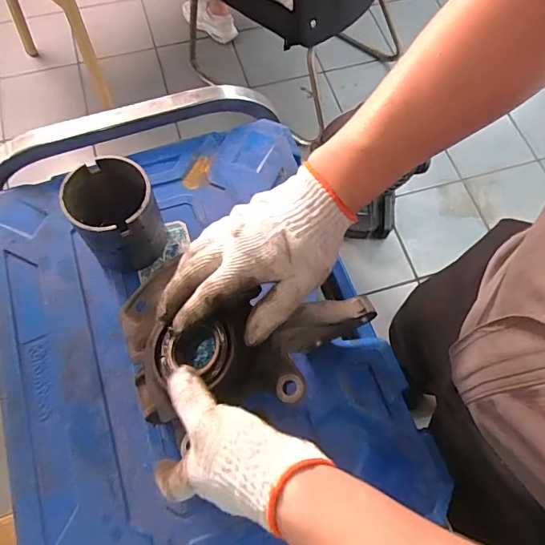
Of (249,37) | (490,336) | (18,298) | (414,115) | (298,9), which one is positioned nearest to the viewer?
(490,336)

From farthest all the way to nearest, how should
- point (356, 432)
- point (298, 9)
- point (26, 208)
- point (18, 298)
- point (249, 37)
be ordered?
point (249, 37) → point (298, 9) → point (26, 208) → point (18, 298) → point (356, 432)

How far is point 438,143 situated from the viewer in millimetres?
344

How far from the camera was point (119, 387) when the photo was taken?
467 millimetres

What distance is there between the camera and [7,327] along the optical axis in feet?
1.663

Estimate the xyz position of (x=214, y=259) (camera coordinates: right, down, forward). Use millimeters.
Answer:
(-46, -11, 358)

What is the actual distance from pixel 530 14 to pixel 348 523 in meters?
0.328

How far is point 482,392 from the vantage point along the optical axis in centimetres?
31.1

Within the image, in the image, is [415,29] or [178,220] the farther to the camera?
[415,29]

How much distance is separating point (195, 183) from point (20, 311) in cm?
25.3

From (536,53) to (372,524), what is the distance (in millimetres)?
315

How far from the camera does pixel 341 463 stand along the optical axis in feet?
1.434

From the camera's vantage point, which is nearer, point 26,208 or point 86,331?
point 86,331

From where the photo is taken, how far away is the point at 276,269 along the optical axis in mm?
345

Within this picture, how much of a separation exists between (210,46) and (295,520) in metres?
1.995

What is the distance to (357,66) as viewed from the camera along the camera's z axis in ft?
5.957

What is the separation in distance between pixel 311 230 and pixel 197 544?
304mm

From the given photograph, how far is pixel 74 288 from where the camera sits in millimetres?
512

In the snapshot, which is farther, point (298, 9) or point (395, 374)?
point (298, 9)

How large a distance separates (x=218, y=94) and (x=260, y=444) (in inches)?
18.35

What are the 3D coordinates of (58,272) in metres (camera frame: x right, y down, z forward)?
(-0.248, 0.000, 0.522)

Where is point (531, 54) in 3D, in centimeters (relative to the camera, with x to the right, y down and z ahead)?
(17.3, -14.5, 30.0)

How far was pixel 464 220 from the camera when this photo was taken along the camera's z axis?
1.492 m
